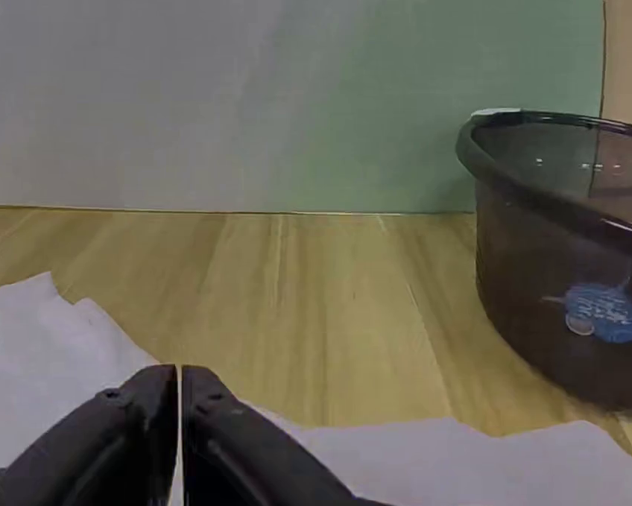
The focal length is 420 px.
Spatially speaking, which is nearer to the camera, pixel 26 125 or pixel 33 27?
pixel 33 27

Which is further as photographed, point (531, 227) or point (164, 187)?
point (164, 187)

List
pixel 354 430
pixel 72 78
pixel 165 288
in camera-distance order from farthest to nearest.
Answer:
pixel 72 78 → pixel 165 288 → pixel 354 430

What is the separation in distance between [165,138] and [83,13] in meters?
0.206

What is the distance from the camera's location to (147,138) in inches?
20.05

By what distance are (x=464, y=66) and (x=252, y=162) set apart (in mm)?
304

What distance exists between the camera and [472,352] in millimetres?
344

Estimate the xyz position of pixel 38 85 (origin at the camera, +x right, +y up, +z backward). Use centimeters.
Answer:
(-37.1, 22.9, -45.8)

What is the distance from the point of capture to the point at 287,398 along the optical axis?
293mm

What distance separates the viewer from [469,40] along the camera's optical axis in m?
0.484

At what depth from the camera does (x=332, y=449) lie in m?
0.255

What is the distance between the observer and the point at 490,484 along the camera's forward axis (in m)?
0.233

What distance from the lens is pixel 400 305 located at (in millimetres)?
400

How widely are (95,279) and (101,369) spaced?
15.3 centimetres

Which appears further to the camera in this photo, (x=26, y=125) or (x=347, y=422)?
(x=26, y=125)

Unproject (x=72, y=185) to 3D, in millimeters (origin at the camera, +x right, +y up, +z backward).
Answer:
(-345, 93, -530)

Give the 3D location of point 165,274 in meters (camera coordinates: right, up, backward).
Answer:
(-0.155, -0.025, -0.422)

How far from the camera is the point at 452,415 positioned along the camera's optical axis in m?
0.286

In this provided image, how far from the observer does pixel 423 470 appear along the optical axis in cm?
24.5

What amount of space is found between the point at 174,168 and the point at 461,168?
38.8 centimetres

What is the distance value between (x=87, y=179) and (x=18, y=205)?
143 millimetres

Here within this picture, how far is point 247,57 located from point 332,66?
0.348 feet

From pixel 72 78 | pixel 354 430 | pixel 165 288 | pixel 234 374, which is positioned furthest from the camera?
pixel 72 78
